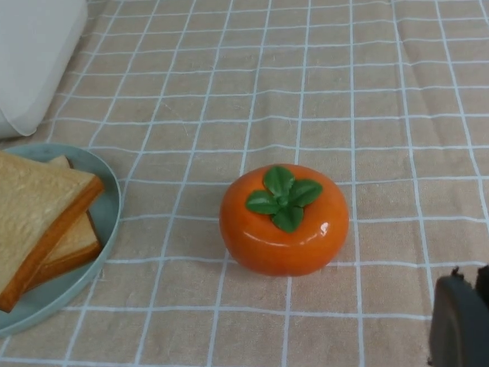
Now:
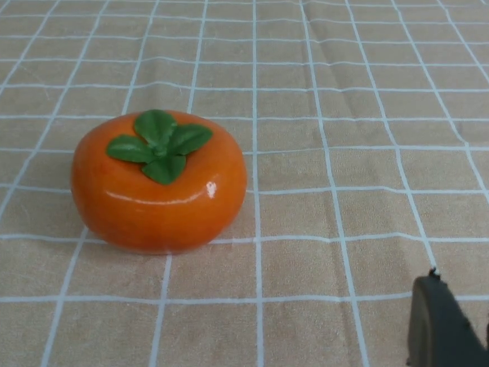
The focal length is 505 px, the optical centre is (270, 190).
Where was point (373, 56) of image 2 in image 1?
[462, 78]
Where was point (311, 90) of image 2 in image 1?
[403, 117]
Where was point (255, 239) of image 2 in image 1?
[355, 263]
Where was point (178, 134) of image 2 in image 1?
[296, 187]
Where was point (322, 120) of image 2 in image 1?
[412, 149]
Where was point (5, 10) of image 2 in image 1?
[142, 46]
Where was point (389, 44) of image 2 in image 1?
[478, 64]
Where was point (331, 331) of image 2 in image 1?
[416, 343]
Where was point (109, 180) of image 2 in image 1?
[249, 229]
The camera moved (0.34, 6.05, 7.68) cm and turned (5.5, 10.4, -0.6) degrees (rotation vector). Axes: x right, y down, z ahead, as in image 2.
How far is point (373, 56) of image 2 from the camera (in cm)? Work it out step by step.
In image 1: (462, 78)
Lens distortion: small
With the camera's turn undone = (462, 78) rotated by (-5.5, -10.4, 0.6) degrees = (361, 134)
Shift in y = 134 − 56 = 78 px
Pixels from centre = 134 − 190 = -56 px
Depth = (focal length × move down − pixels from centre × move ahead) ÷ shift = (505 × 6.05 − (-56) × 7.68) ÷ 78 = (3055.25 − (-430.08)) ÷ 78 = 3485.33 ÷ 78 = 44.7 cm
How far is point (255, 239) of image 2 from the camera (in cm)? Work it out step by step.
In image 1: (355, 263)
Lens distortion: small
With the camera's turn undone = (355, 263) rotated by (-5.5, -10.4, 0.6) degrees = (262, 313)
Shift in y = 313 − 239 = 74 px
Pixels from centre = 313 − 190 = 123 px
Depth = (focal length × move down − pixels from centre × move ahead) ÷ shift = (505 × 6.05 − 123 × 7.68) ÷ 74 = (3055.25 − 944.64) ÷ 74 = 2110.61 ÷ 74 = 28.5 cm
